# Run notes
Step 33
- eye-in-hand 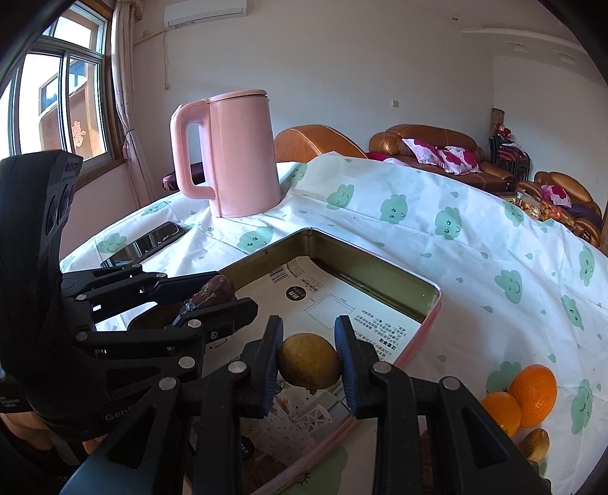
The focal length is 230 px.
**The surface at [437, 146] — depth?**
2275mm

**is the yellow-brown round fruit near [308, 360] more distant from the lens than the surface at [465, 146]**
no

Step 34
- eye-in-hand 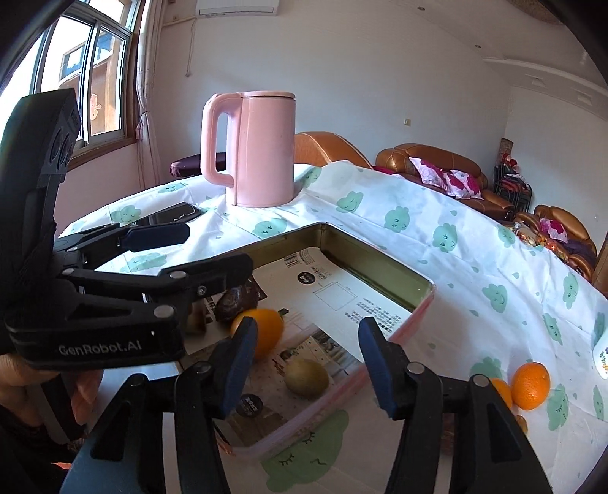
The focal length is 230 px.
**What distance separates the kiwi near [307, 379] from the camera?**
131mm

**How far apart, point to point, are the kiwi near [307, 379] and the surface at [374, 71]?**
2945mm

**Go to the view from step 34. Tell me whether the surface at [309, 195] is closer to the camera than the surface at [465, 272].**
no

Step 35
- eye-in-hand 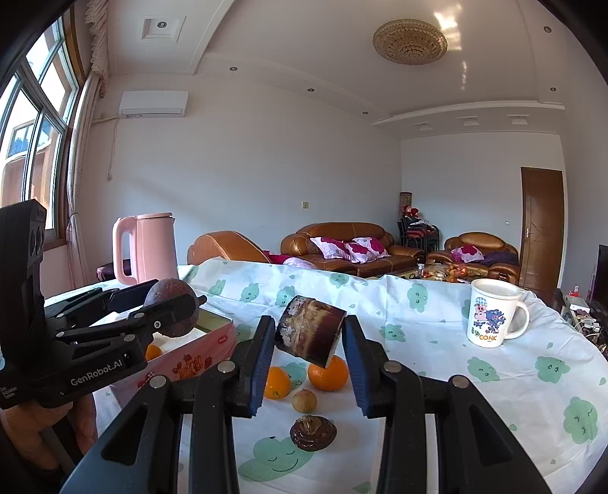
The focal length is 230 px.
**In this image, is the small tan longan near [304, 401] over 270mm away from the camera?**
no

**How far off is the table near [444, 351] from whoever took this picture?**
293mm

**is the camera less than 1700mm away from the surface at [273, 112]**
no

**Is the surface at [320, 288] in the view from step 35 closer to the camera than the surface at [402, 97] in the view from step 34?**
yes

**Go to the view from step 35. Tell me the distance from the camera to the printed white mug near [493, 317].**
267mm

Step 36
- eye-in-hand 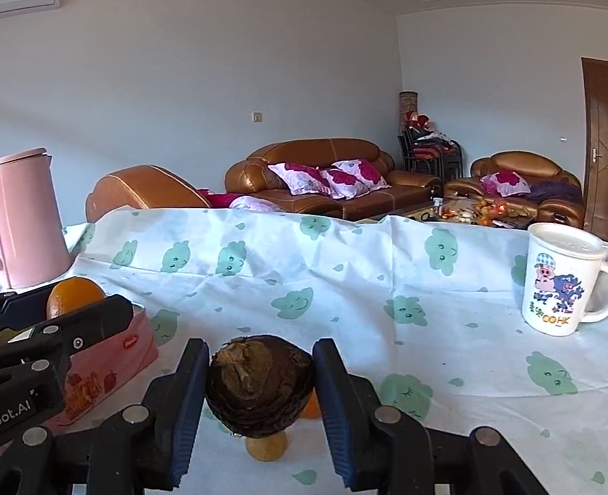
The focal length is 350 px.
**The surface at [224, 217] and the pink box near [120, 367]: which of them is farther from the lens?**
the surface at [224, 217]

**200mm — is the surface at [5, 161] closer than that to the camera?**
no

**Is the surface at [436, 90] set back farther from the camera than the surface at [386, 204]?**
yes

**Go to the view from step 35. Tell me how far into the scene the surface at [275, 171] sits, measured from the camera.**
2855mm

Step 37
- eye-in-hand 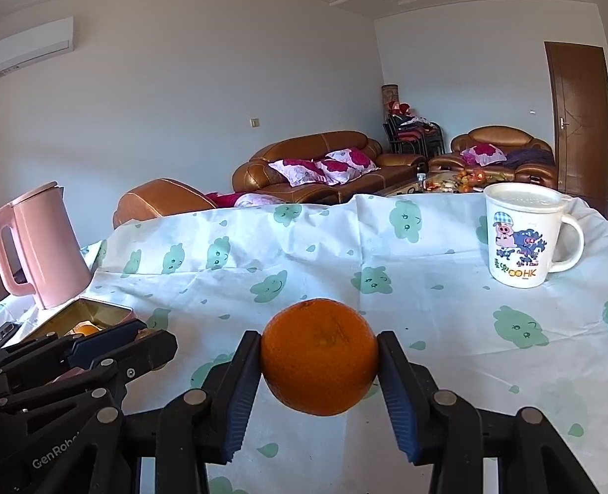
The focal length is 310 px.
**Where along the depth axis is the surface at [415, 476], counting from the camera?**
123mm

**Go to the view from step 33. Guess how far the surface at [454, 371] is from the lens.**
141mm

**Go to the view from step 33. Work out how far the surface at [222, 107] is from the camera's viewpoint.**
283mm

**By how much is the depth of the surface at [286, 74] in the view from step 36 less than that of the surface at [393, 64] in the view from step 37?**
880mm

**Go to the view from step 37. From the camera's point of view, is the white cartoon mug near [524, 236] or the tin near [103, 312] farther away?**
the tin

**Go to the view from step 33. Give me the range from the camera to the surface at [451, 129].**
2566mm

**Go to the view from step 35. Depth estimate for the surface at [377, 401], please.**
61mm

